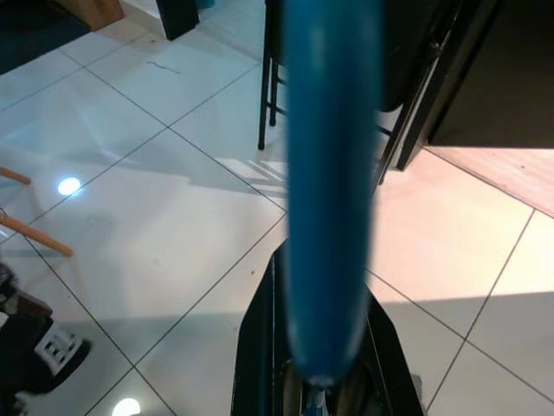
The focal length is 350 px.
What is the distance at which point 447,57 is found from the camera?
0.846m

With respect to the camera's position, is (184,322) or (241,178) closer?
(184,322)

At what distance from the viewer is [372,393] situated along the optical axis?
6.6cm

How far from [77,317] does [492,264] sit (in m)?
1.100

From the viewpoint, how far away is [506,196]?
1.060 meters

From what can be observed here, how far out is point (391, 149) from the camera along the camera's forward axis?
93.0 centimetres

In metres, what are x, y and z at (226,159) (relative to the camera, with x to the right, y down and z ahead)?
(-0.172, -0.152, 1.191)

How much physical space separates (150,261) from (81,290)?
189mm

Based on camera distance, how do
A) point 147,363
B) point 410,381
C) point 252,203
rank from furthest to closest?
point 252,203 > point 147,363 > point 410,381

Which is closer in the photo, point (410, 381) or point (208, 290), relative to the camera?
point (410, 381)

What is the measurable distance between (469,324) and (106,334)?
0.898 m

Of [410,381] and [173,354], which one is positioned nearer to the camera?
[410,381]

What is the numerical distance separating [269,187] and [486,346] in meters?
0.707

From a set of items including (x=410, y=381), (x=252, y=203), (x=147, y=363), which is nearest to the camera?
(x=410, y=381)

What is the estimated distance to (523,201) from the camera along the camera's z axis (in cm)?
104.6

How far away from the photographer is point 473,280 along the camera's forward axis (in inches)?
35.80

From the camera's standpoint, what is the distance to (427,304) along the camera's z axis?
87.8cm

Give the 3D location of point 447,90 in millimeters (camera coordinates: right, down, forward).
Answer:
(469, -312, 964)

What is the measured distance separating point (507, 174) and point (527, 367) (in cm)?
57.8

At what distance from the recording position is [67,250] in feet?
3.288

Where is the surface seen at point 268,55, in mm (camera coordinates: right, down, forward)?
(-22, -396, 939)

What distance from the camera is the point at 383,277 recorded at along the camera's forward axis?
919 millimetres

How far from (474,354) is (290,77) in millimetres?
955
